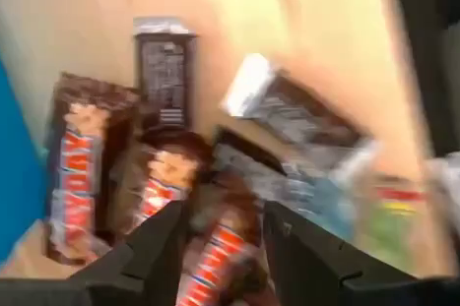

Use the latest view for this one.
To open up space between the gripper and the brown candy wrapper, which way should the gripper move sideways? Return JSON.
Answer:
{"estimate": "right"}
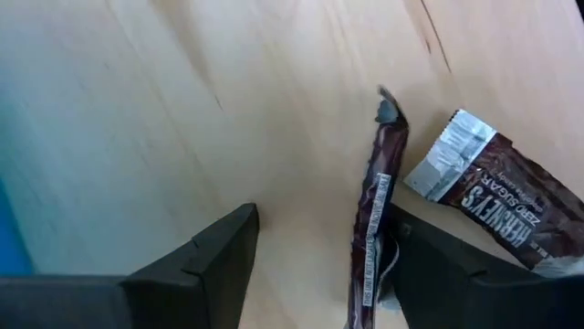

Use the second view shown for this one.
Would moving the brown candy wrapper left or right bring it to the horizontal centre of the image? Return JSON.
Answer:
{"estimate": "left"}
